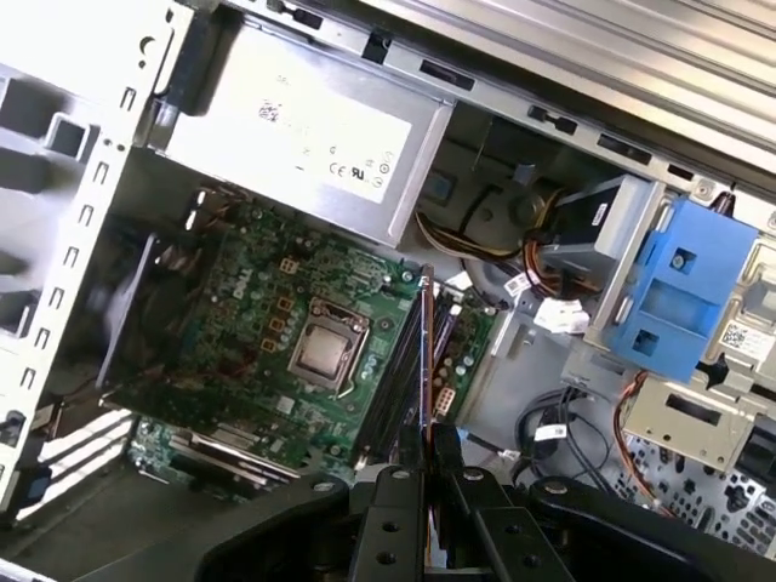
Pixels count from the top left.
- Do you know how wide the square silver processor chip at (330, 344) is?
- 4.9 cm, roughly.
- Measure how far the square silver processor chip at (330, 344) and the green motherboard at (292, 330) are from each other.
- 3.4 cm
- depth of the green motherboard at (292, 330)
- Estimated at 39.3 cm.
